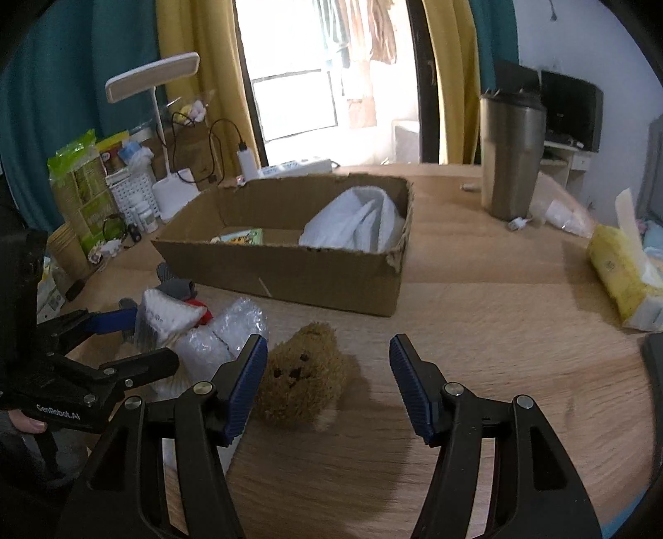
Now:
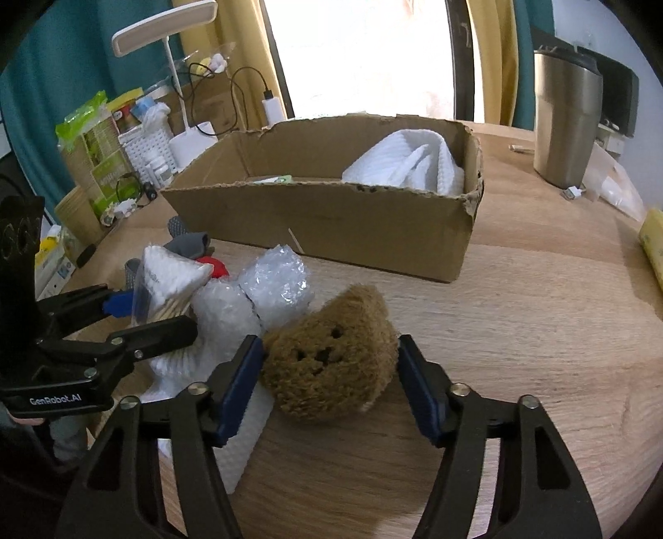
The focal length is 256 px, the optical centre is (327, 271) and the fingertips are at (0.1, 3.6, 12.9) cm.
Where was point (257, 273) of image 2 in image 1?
[227, 321]
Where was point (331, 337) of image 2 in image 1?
[300, 359]
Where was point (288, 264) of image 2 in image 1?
[252, 313]
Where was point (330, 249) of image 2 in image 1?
[292, 294]
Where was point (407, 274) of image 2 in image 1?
[355, 312]
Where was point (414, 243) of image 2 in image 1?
[355, 288]
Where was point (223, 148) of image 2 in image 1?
[203, 202]
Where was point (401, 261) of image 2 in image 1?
[348, 302]
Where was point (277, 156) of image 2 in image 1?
[249, 210]
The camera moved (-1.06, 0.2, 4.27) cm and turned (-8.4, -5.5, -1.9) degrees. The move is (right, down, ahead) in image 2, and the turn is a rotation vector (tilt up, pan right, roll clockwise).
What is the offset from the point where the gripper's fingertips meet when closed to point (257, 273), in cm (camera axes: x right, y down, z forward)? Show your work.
In image 1: (227, 321)
Lens distortion: small
Corrected for the turn = (227, 321) rotated by (8.4, 5.5, 1.9) degrees = (255, 279)
Parallax in y = 279 - 273 = 6 px, too small to triangulate
Depth ≈ 13.4 cm
Right of the camera = (x - centre x) * depth / focal length = (257 - 327) * 13.4 / 256 = -3.7 cm
Down from the camera = (y - centre y) * depth / focal length = (273 - 271) * 13.4 / 256 = 0.1 cm
Offset = (right, down, depth) - fingertips = (-3.7, 0.1, 13.4) - (0.1, 3.6, 12.9) = (-3.8, -3.5, 0.5) cm
Between the fingers? no
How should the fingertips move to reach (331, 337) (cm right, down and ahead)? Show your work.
In image 1: (300, 359)
Lens distortion: too large to triangulate
Depth ≈ 10.9 cm
Right of the camera = (x - centre x) * depth / focal length = (331 - 327) * 10.9 / 256 = 0.2 cm
Down from the camera = (y - centre y) * depth / focal length = (337 - 271) * 10.9 / 256 = 2.8 cm
Offset = (right, down, depth) - fingertips = (0.2, 2.8, 10.9) - (0.1, 3.6, 12.9) = (0.1, -0.8, -2.0) cm
Between the fingers? maybe
